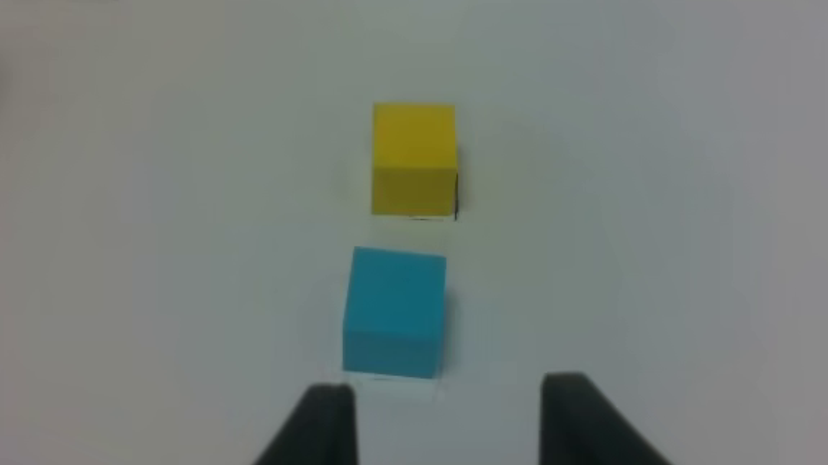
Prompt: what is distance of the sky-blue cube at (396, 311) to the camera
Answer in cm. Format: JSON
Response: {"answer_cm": 36.5}

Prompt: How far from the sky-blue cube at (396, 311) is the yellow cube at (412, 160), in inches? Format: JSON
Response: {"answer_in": 3.2}

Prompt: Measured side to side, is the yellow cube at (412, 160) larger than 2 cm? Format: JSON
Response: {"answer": true}

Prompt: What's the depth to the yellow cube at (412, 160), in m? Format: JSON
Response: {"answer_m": 0.413}

